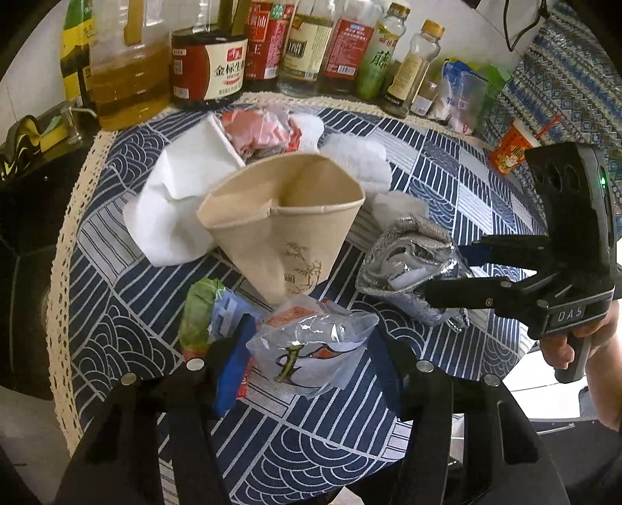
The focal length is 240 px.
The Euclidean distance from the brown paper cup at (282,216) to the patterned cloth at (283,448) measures 14.0 centimeters.
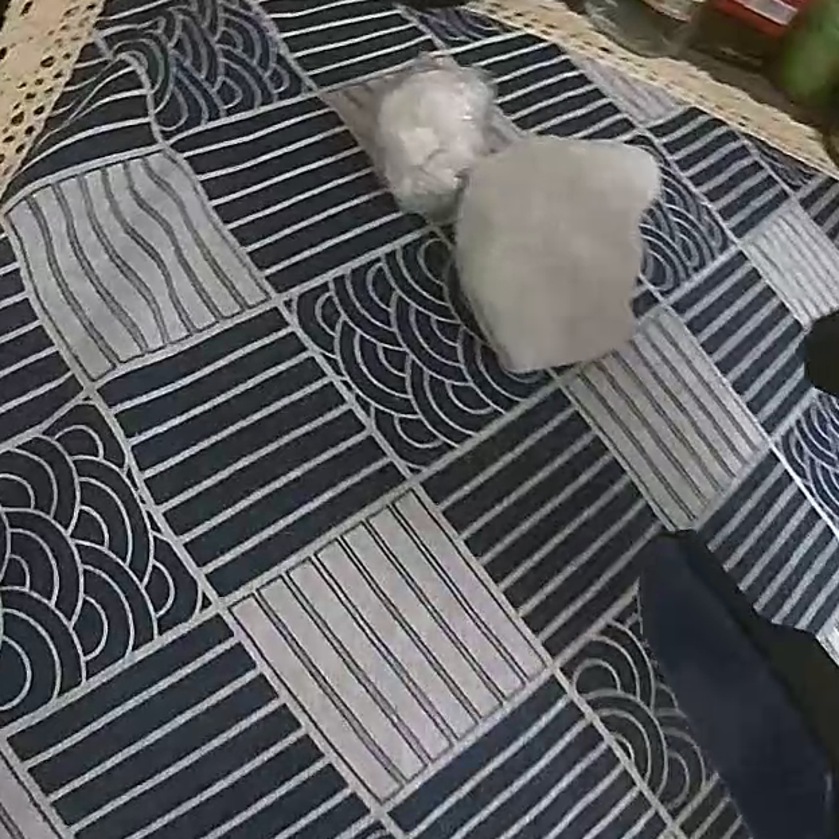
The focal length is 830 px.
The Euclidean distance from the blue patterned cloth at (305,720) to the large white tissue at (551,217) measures 17.9 centimeters.
